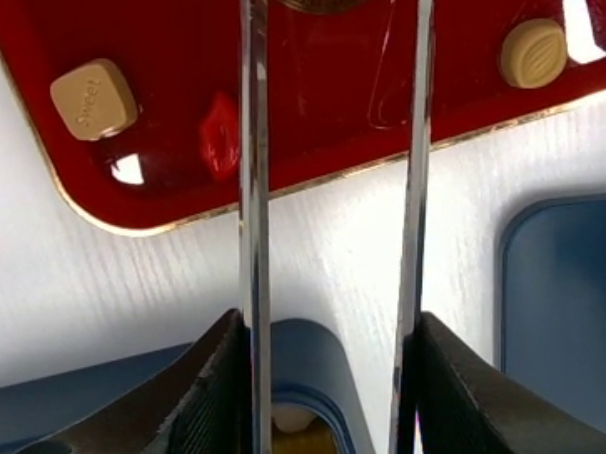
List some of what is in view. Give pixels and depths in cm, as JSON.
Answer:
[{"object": "tan cube", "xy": [94, 97], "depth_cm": 24.2}, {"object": "tan round", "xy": [533, 52], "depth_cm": 22.5}]

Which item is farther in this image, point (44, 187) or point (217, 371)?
point (44, 187)

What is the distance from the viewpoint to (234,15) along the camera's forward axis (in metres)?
0.242

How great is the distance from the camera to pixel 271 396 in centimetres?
22.7

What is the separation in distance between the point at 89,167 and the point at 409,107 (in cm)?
12.4

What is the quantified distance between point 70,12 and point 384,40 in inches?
4.50

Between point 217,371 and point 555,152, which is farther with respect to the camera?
point 555,152

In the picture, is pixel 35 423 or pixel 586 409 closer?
pixel 35 423

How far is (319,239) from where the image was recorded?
0.881ft

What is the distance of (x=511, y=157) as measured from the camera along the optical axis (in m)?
0.253

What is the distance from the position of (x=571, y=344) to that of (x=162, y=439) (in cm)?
24.0

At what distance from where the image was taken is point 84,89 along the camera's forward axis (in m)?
0.242

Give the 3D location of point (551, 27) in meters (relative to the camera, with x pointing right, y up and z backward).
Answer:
(0.086, 0.069, -0.223)

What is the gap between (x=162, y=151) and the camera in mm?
259

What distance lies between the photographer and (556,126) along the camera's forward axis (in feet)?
0.816

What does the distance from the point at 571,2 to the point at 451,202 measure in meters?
0.085

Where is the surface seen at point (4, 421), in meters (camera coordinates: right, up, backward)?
(-0.119, -0.078, -0.265)

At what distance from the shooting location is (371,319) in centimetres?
27.8
